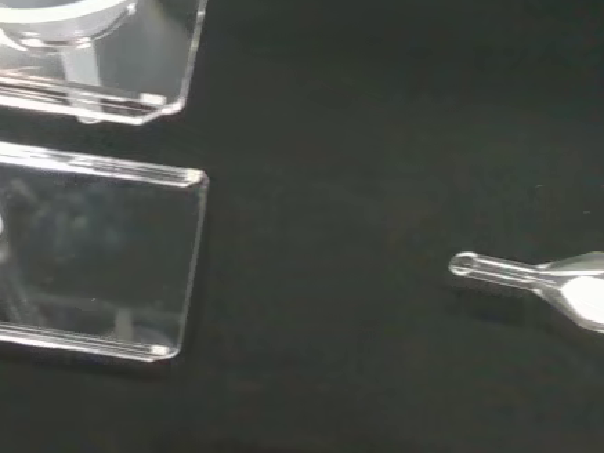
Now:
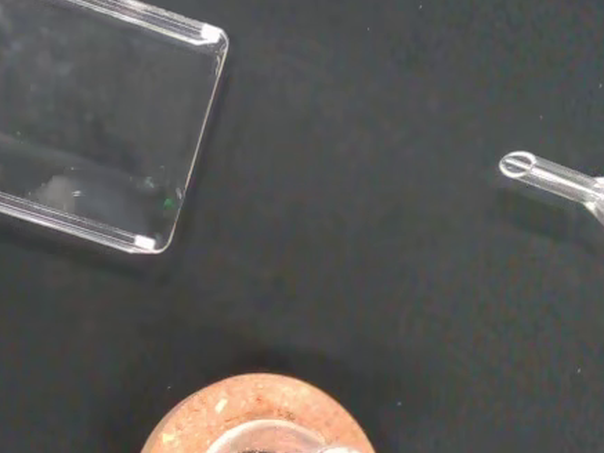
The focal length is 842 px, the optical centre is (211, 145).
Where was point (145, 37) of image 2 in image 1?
[143, 190]
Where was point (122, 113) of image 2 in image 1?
[129, 253]
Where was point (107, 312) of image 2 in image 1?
[131, 418]
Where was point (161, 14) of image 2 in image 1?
[152, 168]
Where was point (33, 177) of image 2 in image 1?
[66, 313]
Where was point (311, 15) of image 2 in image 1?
[278, 151]
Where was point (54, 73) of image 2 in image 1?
[73, 230]
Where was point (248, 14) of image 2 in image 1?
[225, 158]
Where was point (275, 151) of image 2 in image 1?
[259, 265]
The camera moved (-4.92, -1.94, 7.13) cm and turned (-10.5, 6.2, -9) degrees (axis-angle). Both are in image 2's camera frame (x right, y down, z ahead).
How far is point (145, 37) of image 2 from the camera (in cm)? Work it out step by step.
In image 1: (143, 190)
Lens distortion: small
With the camera's turn undone = (143, 190) rotated by (10.5, -6.2, 9) degrees = (55, 16)
Shift in x = 55 - 145 = -90 px
Pixels from centre = 55 - 211 = -156 px
Depth = (focal length * move right - pixels from centre * move ahead) / shift = (842 * (-4.92) - (-156) * 7.13) / (-90) = (-4142.64 - (-1112.28)) / (-90) = -3030.36 / (-90) = 33.7 cm
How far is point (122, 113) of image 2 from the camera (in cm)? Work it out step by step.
In image 1: (129, 253)
Lens distortion: small
With the camera's turn undone = (129, 253) rotated by (10.5, -6.2, 9) degrees = (32, 78)
Shift in x = 32 - 122 = -90 px
Pixels from centre = 32 - 211 = -179 px
Depth = (focal length * move right - pixels from centre * move ahead) / shift = (842 * (-4.92) - (-179) * 7.13) / (-90) = (-4142.64 - (-1276.27)) / (-90) = -2866.37 / (-90) = 31.8 cm
